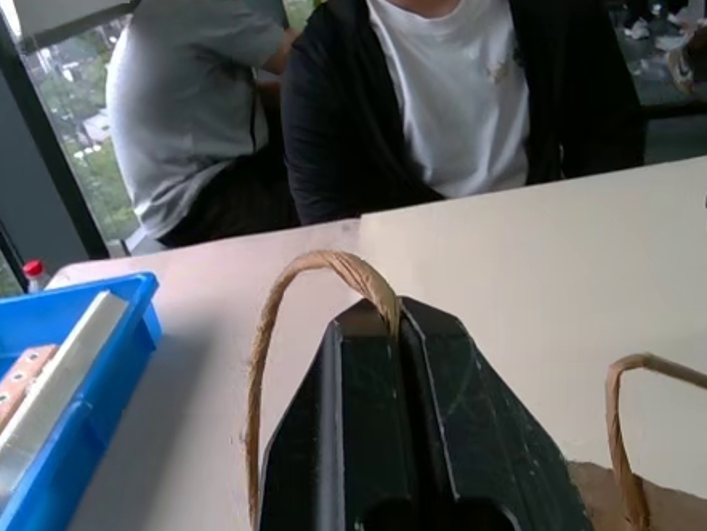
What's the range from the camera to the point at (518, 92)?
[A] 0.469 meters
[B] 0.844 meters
[B]
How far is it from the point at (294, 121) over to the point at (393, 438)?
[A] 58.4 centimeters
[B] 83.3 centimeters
[B]
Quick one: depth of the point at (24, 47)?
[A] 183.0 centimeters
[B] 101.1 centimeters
[B]
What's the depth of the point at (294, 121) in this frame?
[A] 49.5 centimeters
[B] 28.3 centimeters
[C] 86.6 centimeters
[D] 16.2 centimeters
[C]
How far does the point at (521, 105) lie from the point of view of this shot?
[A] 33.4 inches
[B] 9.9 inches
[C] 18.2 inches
[A]
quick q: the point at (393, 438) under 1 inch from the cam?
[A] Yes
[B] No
[B]
